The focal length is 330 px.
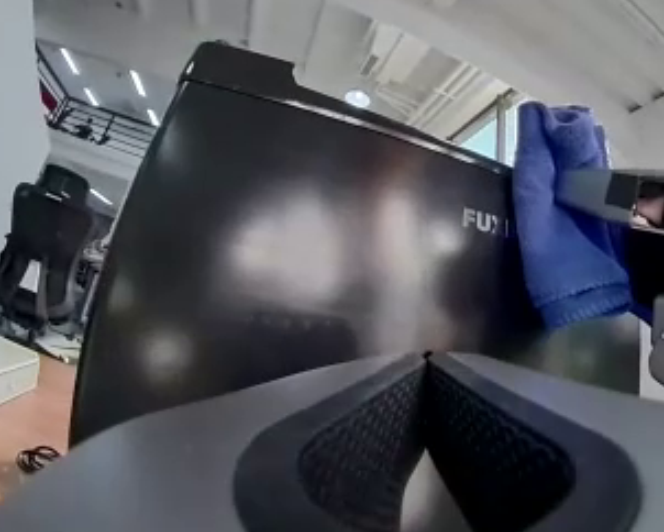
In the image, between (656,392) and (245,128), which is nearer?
(245,128)

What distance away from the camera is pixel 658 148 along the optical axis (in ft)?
5.132

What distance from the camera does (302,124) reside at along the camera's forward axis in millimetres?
178

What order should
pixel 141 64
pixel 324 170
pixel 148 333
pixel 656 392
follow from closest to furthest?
pixel 148 333
pixel 324 170
pixel 656 392
pixel 141 64

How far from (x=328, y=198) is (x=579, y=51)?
2.420m

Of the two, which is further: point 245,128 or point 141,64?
point 141,64

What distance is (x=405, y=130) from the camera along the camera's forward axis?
0.189 m

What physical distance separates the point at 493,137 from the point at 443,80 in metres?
1.344

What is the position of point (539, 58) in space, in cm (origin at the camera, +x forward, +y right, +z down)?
(152.9, 126.4, -128.8)

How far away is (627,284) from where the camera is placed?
15.2cm

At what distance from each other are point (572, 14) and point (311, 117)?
2.184 metres

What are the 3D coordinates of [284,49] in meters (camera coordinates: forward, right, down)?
(4.487, -0.876, -3.229)

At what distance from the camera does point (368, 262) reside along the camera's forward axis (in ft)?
0.585

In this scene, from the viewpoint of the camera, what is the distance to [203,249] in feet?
0.540

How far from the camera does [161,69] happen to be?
4267mm

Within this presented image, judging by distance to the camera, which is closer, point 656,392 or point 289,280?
point 289,280

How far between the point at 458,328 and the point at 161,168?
0.596ft

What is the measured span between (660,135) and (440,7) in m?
1.931

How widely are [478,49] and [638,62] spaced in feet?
4.056

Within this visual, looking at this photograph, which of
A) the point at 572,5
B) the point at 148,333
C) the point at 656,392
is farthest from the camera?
the point at 656,392

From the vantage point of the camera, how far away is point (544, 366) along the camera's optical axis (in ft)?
0.646

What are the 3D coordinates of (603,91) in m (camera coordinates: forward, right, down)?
(1.664, 1.956, -1.234)

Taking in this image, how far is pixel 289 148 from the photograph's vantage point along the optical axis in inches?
6.91
